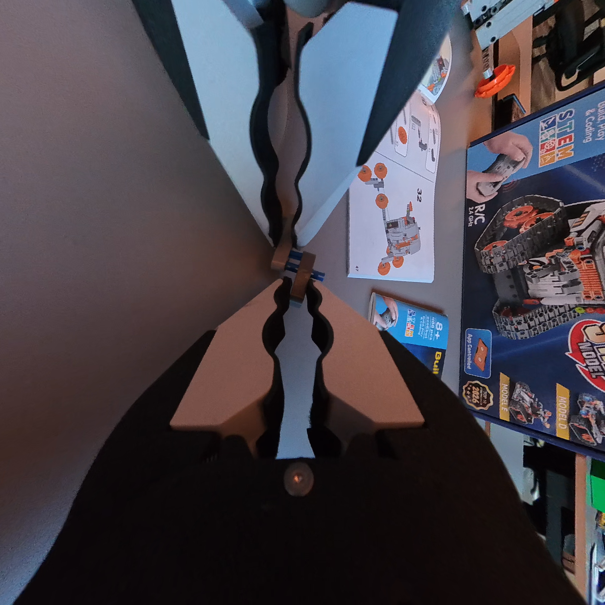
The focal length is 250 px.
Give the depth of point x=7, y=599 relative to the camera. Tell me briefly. Point x=7, y=599 appears at a camera distance of 3.6 inches.
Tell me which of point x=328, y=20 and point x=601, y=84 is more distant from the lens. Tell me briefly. Checking point x=328, y=20 against point x=601, y=84, the farther from the camera turns out to be point x=601, y=84.
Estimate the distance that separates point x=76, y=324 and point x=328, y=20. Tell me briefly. A string stretched from point x=76, y=324 to point x=328, y=20 would measure 5.3 inches.
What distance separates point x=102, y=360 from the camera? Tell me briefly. Point x=102, y=360 lies at roughly 4.2 inches from the camera.
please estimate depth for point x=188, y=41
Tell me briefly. The distance between the lens and point x=188, y=41 is 3.1 inches.
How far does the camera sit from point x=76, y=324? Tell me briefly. Along the camera's viewing axis, point x=76, y=324 is 4.0 inches out.
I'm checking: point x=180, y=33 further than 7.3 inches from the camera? no
